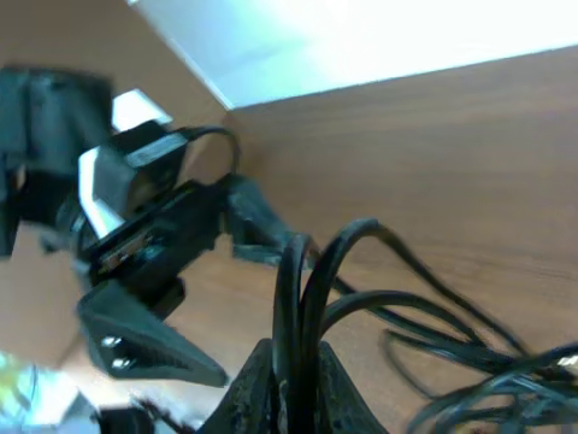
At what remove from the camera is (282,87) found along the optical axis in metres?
0.991

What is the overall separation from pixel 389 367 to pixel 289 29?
68.7cm

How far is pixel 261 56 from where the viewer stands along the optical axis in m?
0.933

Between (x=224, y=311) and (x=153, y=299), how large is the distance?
1.455ft

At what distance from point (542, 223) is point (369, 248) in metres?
0.224

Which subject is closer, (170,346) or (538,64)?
(170,346)

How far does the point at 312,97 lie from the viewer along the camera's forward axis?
0.939m

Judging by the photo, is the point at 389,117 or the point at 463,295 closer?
the point at 463,295

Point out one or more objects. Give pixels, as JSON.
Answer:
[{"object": "cables", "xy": [422, 326]}]

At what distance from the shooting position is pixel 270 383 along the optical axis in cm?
7.7

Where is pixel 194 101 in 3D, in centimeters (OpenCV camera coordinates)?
(-26.4, -32.2, 110.0)

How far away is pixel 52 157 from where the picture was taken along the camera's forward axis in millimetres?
254

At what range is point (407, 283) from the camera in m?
0.508

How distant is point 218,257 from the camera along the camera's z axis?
2.555 ft

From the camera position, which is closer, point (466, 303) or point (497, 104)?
point (466, 303)

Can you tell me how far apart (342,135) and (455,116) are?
0.724 feet

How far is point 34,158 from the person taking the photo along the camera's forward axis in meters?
0.254

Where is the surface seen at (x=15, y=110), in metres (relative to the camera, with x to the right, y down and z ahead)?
(-0.168, -0.065, 0.241)
